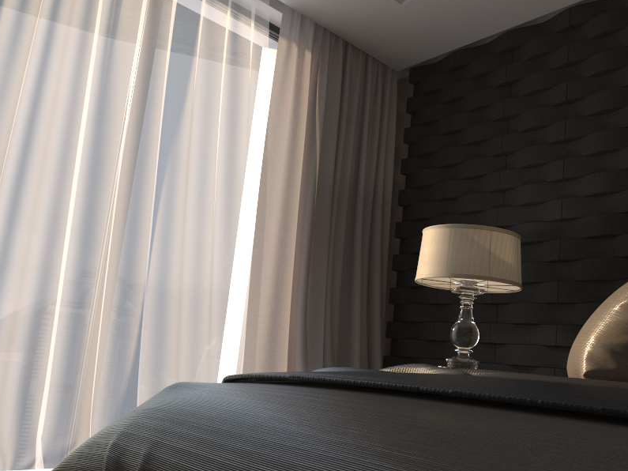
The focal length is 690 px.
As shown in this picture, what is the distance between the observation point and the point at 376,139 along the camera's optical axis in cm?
424

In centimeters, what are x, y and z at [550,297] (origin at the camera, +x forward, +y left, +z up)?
(315, -111, -29)

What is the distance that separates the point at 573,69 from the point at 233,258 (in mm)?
1937

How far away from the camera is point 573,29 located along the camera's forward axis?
3381 millimetres

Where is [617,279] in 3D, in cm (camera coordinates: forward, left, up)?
(290, -132, -19)

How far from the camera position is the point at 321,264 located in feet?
12.5

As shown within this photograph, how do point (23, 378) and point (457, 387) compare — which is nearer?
point (457, 387)

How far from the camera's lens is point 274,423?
1066mm

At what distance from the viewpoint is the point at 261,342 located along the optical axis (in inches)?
141

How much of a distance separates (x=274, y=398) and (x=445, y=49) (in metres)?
3.27

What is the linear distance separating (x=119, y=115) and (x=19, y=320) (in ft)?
3.03

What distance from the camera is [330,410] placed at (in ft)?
3.42

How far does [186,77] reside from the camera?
3356 millimetres

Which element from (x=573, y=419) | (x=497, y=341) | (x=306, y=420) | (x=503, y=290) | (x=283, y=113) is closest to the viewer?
(x=573, y=419)

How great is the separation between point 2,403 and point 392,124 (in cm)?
267

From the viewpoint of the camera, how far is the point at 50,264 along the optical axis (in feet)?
9.36

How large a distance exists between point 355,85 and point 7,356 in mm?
2397

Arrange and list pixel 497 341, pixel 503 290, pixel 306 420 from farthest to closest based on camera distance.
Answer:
pixel 497 341 > pixel 503 290 > pixel 306 420

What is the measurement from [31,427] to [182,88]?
1.59 m

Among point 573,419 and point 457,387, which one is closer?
point 573,419

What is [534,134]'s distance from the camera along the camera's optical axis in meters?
3.46

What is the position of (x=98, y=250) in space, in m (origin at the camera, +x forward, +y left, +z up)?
(2.98, 0.88, -0.06)

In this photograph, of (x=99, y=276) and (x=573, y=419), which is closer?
(x=573, y=419)
